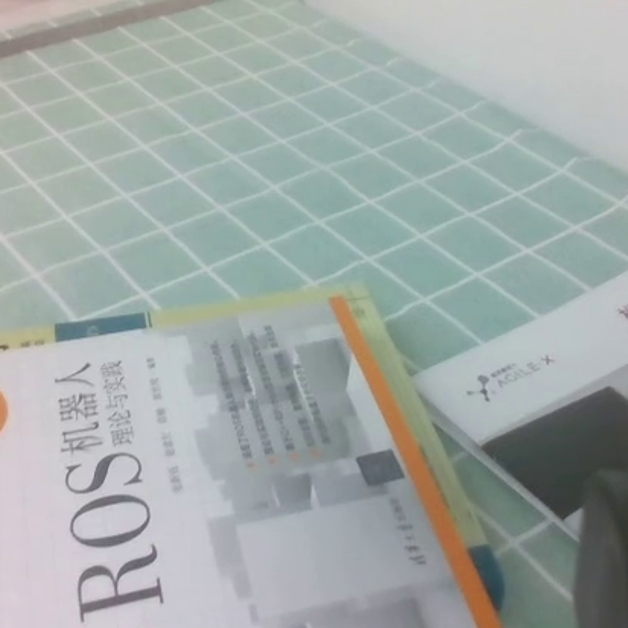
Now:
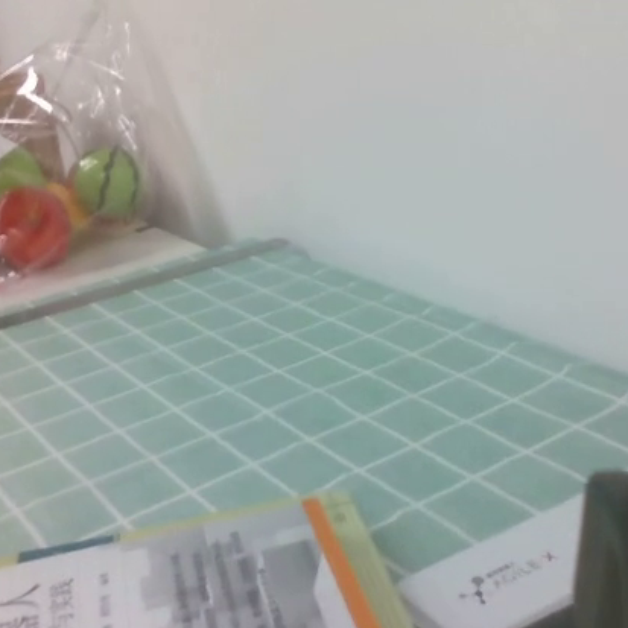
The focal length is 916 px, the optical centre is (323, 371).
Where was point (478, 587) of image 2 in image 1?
[483, 385]
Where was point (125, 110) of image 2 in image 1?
out of view
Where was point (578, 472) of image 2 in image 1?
[576, 275]
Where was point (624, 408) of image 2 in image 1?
[622, 210]
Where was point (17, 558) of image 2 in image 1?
[56, 331]
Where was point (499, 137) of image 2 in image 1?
out of view
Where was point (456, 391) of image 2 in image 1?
[462, 180]
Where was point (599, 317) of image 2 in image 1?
[610, 113]
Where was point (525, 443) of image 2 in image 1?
[527, 241]
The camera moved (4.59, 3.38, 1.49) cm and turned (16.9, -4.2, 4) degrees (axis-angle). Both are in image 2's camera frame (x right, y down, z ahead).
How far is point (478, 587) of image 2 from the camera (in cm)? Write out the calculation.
In image 1: (483, 385)
Lens distortion: small
Without the rotation = (483, 385) rotated by (-16.9, 4.2, -4) degrees = (574, 652)
Shift in x = 574 - 478 = 96 px
Pixels from centre = 574 - 323 = 251 px
Depth = (focal length * move right - pixels from centre * move ahead) / shift = (916 * 4.59 - 251 * 1.49) / 96 = (4204.44 - 373.99) / 96 = 3830.45 / 96 = 39.9 cm
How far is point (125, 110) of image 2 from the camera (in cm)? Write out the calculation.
In image 1: out of view, so can't triangulate
Estimated depth ~ 108.2 cm
